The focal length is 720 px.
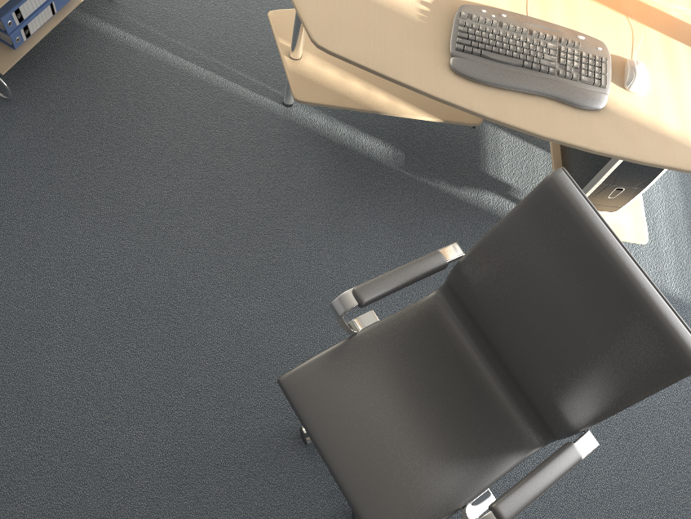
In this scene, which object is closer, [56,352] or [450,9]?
[450,9]

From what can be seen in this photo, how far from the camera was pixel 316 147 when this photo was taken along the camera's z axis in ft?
8.72

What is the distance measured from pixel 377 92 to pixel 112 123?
3.09 ft

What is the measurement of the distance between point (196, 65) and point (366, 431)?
1626 millimetres

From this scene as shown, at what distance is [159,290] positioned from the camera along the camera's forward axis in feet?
7.71

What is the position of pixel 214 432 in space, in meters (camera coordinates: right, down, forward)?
(-0.39, 0.52, 2.20)

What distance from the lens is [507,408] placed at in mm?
1858

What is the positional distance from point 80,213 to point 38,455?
77cm

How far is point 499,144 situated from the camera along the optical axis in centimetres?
280

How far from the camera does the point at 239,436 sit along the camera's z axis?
2.21m

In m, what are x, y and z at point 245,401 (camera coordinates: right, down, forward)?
(-0.31, 0.44, 2.25)

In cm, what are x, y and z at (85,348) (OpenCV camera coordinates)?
(-79, 27, 224)

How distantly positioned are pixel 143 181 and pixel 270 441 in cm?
98

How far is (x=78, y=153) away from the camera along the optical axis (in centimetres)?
249

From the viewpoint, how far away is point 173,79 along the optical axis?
267 cm

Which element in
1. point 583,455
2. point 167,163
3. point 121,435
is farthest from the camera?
point 167,163

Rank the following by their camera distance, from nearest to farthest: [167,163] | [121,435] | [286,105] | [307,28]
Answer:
[307,28] < [121,435] < [167,163] < [286,105]

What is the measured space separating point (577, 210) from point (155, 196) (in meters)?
1.51

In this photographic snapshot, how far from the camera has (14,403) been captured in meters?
2.14

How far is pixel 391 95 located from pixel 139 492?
148 centimetres

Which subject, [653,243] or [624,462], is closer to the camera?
[624,462]

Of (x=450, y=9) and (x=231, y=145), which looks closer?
(x=450, y=9)

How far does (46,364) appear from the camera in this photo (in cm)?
220
